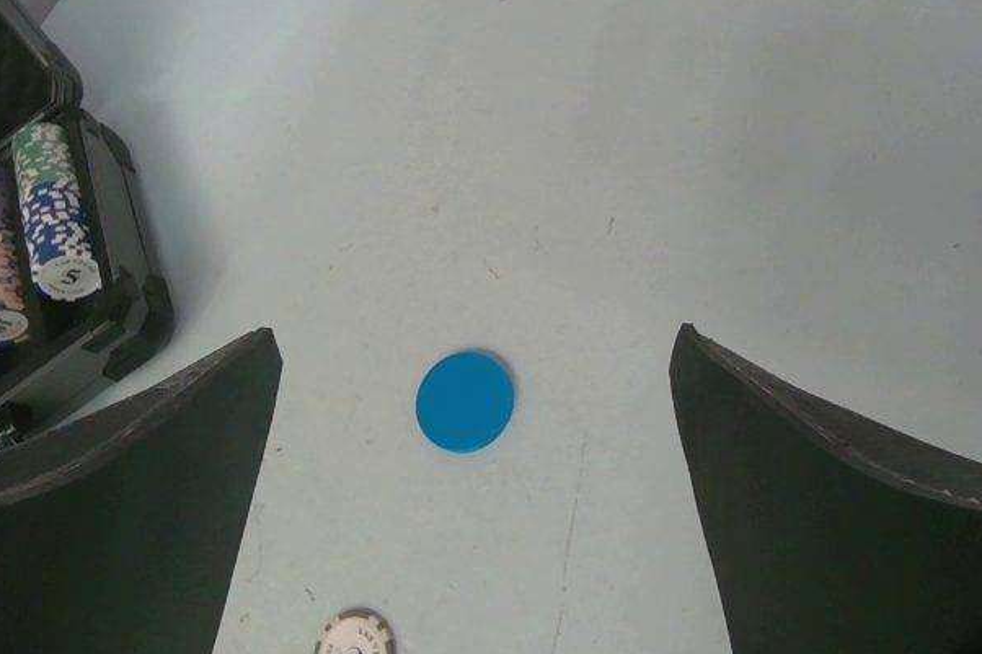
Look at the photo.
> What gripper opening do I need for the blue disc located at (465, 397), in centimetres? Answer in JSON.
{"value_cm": 5.0}
